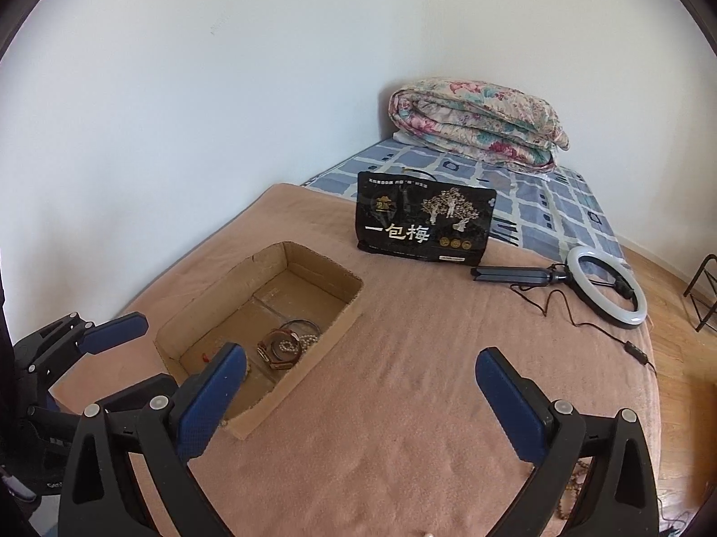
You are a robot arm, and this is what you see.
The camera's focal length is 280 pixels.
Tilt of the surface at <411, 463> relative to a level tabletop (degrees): 0
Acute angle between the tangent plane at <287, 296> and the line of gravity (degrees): 88
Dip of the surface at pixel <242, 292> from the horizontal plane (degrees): 76
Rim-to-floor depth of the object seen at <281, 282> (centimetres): 6
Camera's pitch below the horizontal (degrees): 42
